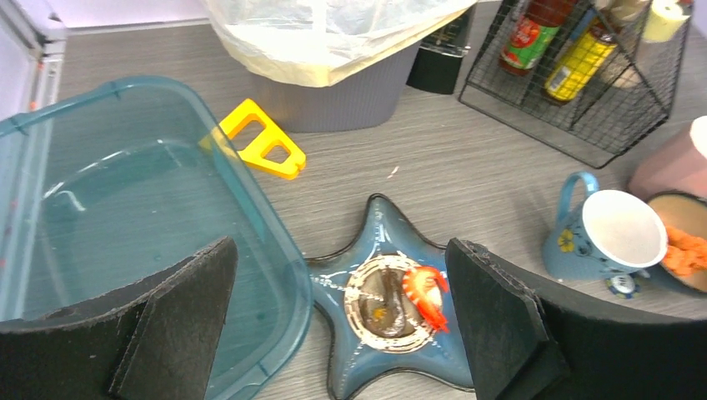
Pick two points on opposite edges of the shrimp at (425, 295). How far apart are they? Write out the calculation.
Real size ≈ 5.7 cm
Endpoints: (425, 266), (425, 320)
Apparent size = 320 - 266 = 54 px
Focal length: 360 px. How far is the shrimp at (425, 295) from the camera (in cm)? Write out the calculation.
Distance = focal length × real size / apparent size = 360 × 5.7 / 54 = 38.0 cm
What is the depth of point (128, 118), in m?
0.43
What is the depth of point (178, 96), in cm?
40.6
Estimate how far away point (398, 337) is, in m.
0.37
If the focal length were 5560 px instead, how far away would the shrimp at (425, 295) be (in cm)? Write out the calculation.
Distance = focal length × real size / apparent size = 5560 × 5.7 / 54 = 586.9 cm
